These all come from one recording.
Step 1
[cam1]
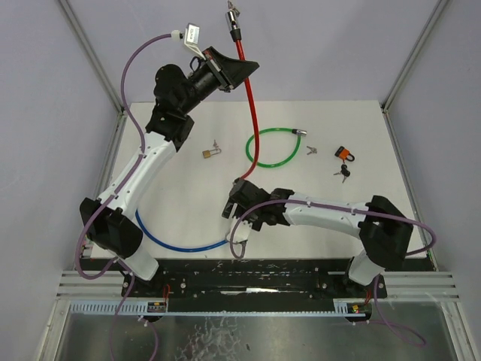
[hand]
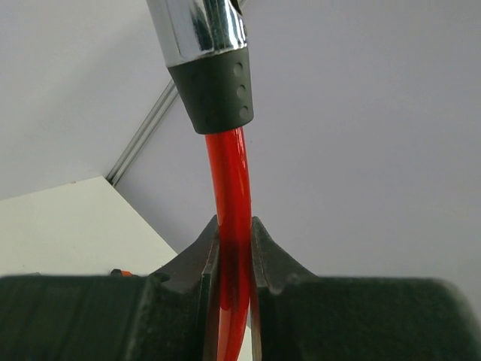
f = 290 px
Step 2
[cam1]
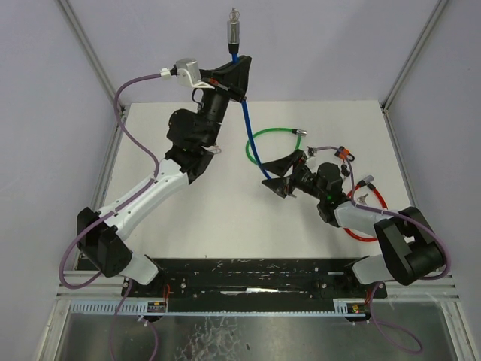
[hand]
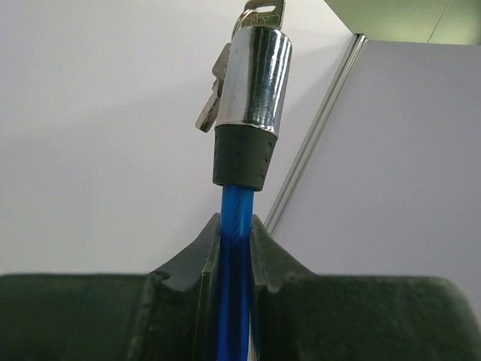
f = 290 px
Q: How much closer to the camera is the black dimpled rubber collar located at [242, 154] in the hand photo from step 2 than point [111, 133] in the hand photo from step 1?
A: 64.0 cm.
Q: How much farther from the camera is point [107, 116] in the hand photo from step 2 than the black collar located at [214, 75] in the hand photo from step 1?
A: 39.8 cm.
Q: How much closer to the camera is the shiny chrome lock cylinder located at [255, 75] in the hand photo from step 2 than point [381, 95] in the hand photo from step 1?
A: 54.3 cm.
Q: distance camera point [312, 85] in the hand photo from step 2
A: About 76.9 cm.
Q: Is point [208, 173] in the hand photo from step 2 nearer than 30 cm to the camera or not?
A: No.
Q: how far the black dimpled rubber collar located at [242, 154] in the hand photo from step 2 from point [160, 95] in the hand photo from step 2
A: About 46.2 cm.
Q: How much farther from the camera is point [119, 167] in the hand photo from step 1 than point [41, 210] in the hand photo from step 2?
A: 42.6 cm.
